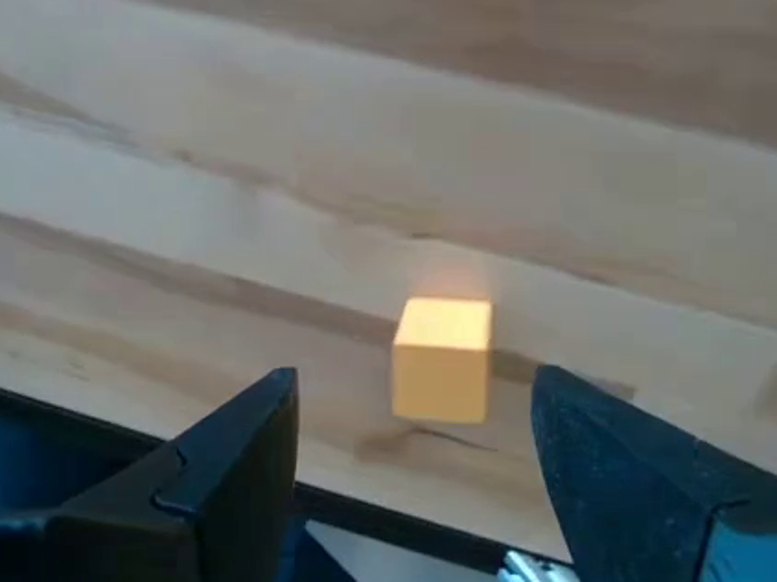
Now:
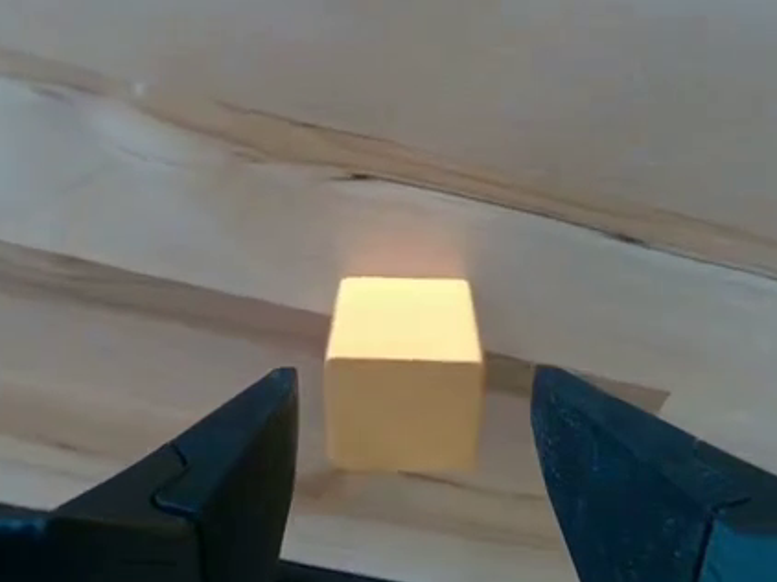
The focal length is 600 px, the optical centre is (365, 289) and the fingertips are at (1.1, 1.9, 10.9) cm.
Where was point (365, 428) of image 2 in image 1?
[413, 385]
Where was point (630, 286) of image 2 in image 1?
[601, 310]
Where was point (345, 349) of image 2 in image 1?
[405, 339]
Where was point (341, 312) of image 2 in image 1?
[405, 317]
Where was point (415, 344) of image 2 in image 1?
[450, 339]
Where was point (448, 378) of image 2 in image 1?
[463, 356]
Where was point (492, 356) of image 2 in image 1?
[502, 351]
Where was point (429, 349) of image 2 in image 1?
[454, 339]
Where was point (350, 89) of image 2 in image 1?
[419, 184]
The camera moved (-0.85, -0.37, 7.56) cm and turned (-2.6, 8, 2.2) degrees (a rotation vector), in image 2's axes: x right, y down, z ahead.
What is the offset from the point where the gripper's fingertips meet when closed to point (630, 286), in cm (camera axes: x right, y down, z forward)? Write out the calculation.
In image 1: (601, 310)
Lens distortion: small
Without the rotation = (601, 310) rotated by (2.6, -8, -2.2) degrees = (509, 275)
Parallax in x = 509 - 630 = -121 px
Pixels from centre = 509 - 365 = 144 px
Depth = (focal length · move right - pixels from centre · move ahead) / parallax = (600 · (-0.85) - 144 · 7.56) / (-121) = (-510 - 1088.64) / (-121) = -1598.64 / (-121) = 13.2 cm
Right of the camera = (x - centre x) · depth / focal length = (630 - 365) · 13.2 / 600 = 5.8 cm
Down from the camera = (y - centre y) · depth / focal length = (286 - 289) · 13.2 / 600 = -0.1 cm
From the fingertips = (right, down, depth) - fingertips = (5.8, -0.1, 13.2) - (1.1, 1.9, 10.9) = (4.7, -2.0, 2.3) cm
Between the fingers? no
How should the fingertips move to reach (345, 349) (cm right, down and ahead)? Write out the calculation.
In image 1: (405, 339)
Lens distortion: small
Without the rotation = (405, 339) rotated by (2.6, -8, -2.2) degrees = (322, 312)
Parallax in y = 312 - 349 = -37 px
Pixels from centre = 312 - 289 = 23 px
Depth = (focal length · move down - pixels from centre · move ahead) / parallax = (600 · (-0.37) - 23 · 7.56) / (-37) = (-222 - 173.88) / (-37) = -395.88 / (-37) = 10.7 cm
Right of the camera = (x - centre x) · depth / focal length = (345 - 365) · 10.7 / 600 = -0.4 cm
Down from the camera = (y - centre y) · depth / focal length = (349 - 289) · 10.7 / 600 = 1.1 cm
From the fingertips = (right, down, depth) - fingertips = (-0.4, 1.1, 10.7) - (1.1, 1.9, 10.9) = (-1.5, -0.8, -0.2) cm
Between the fingers? yes
